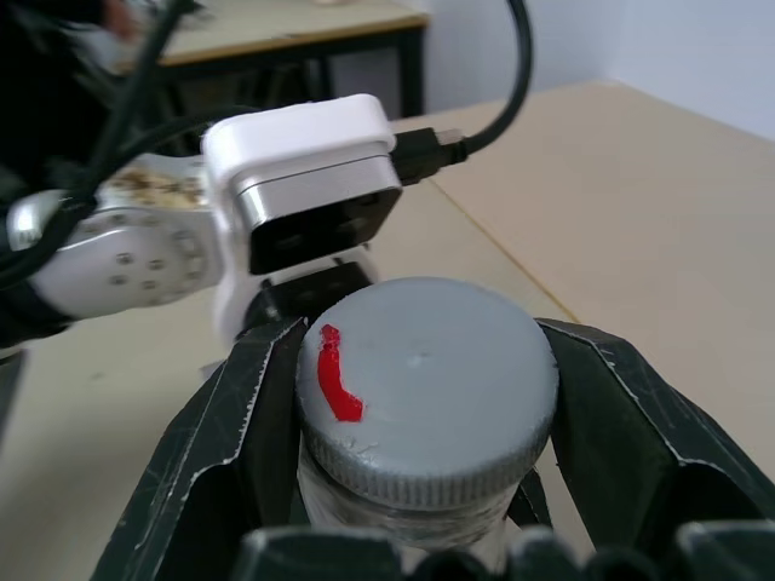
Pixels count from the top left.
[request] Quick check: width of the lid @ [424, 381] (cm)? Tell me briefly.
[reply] Around 4.4cm, I'd say.
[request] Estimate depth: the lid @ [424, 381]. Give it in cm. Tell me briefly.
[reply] That's 8.2cm.
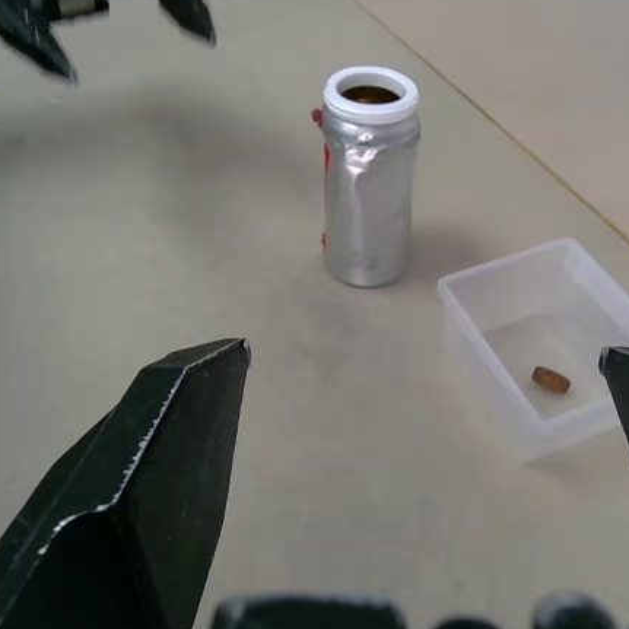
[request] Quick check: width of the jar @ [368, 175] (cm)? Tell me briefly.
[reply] Around 4.4cm, I'd say.
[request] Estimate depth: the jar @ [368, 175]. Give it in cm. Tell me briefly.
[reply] That's 27.8cm.
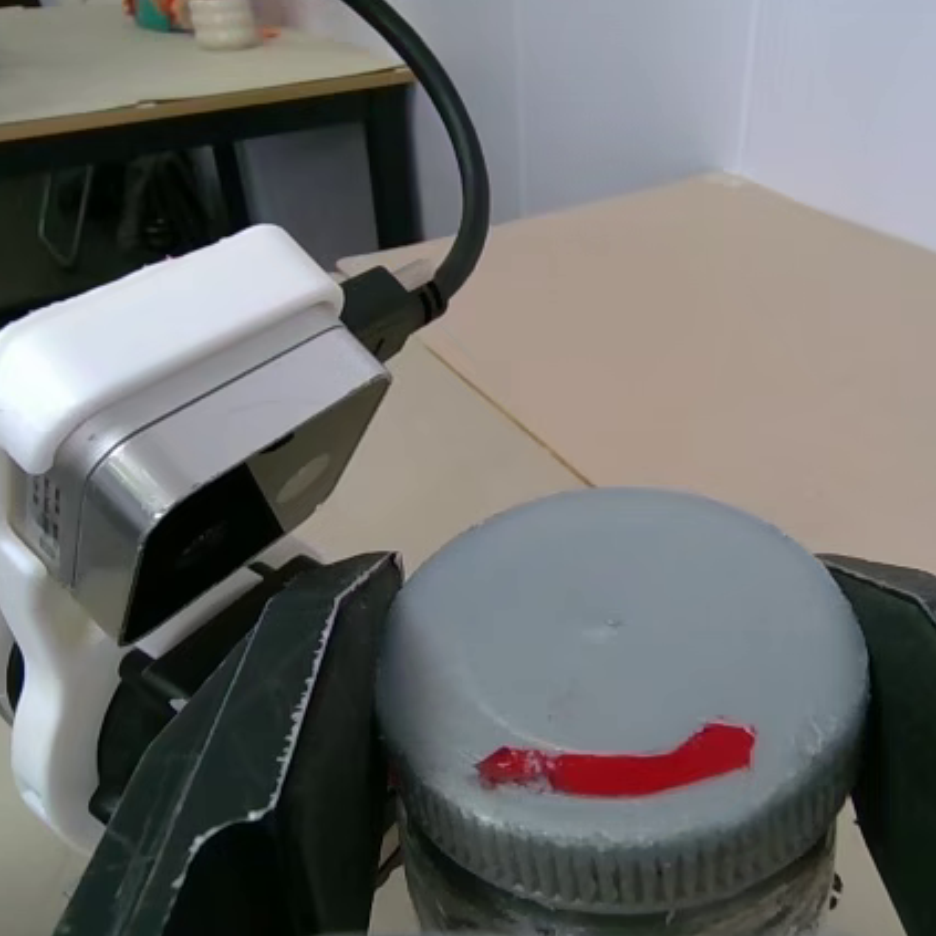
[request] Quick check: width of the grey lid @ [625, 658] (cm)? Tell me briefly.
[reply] Around 4.4cm, I'd say.
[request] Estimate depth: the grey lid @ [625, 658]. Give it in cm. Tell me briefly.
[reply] That's 7.9cm.
